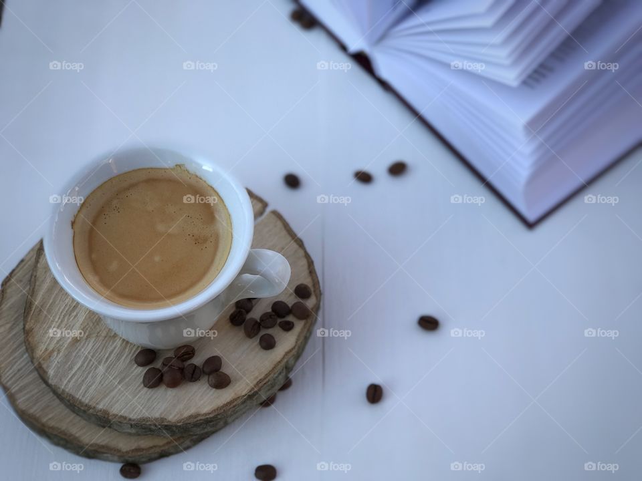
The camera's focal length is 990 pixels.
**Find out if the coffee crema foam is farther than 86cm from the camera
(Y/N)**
N.

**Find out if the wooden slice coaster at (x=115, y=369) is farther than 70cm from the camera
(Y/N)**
N.

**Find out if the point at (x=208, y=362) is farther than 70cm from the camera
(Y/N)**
N.

